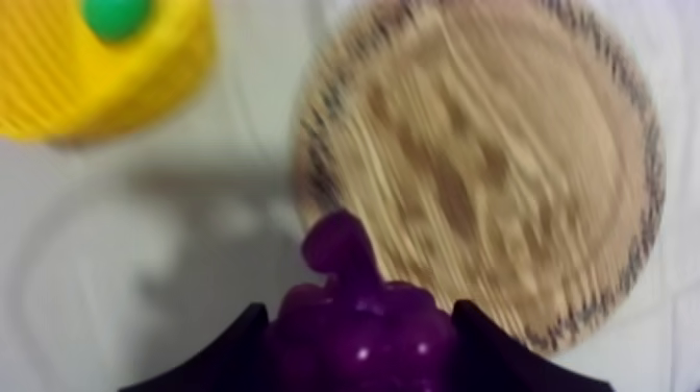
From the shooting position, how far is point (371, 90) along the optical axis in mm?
332

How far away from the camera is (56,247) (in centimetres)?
33.4

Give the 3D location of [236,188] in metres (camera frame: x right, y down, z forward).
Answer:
(-0.096, -0.010, 0.336)

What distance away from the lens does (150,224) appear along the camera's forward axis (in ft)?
1.107

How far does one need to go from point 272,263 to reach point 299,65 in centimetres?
17.2

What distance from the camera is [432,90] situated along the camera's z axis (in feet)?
1.093

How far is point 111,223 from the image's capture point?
1.104 ft

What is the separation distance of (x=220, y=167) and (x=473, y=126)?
0.222 m

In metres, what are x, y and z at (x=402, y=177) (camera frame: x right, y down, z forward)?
(0.044, -0.018, 0.335)

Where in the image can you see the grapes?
(359, 339)

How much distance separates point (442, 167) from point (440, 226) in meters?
0.050

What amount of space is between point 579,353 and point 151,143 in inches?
17.74

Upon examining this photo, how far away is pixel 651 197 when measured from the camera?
0.313m

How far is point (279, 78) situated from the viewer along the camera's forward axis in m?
0.336

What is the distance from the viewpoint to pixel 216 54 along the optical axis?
0.335m
